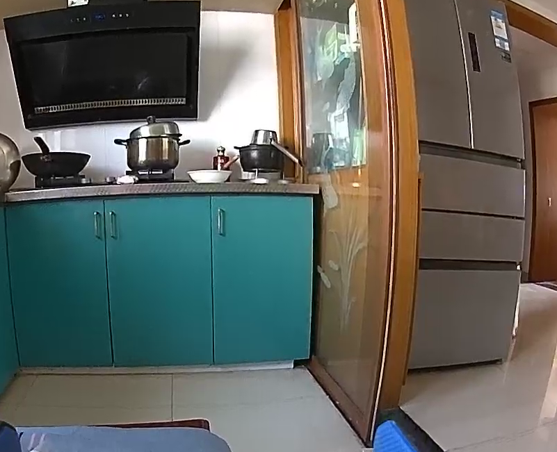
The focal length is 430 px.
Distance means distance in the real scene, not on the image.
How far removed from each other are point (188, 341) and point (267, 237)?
54.3 centimetres

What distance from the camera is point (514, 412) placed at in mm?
1430

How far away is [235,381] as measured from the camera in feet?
5.483

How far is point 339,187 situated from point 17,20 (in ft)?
5.278

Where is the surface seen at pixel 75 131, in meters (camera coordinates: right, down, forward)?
(-0.997, -0.515, 1.969)

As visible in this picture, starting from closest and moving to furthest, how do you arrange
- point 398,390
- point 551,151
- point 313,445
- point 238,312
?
point 313,445
point 398,390
point 238,312
point 551,151

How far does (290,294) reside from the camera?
1798 millimetres

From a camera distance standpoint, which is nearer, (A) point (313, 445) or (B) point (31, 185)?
(A) point (313, 445)

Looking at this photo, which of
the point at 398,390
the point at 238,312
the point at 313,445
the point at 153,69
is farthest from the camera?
the point at 153,69

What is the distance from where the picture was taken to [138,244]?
64.01 inches

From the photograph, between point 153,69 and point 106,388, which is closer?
point 106,388

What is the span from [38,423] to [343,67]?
5.511 feet

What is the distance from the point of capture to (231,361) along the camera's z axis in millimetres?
1757

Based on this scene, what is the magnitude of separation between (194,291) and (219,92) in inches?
43.98

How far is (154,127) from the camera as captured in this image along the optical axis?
1.843 metres

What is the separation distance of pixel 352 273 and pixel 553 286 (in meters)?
3.801

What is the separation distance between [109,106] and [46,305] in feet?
3.418

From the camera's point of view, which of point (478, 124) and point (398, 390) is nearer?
point (398, 390)

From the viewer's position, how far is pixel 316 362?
1.790 meters

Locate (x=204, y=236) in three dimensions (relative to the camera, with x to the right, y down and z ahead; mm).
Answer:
(-295, 40, 1690)

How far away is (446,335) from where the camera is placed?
1797 millimetres

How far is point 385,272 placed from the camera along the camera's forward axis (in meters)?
1.220

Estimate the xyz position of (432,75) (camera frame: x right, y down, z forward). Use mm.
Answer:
(692, -676, 1725)
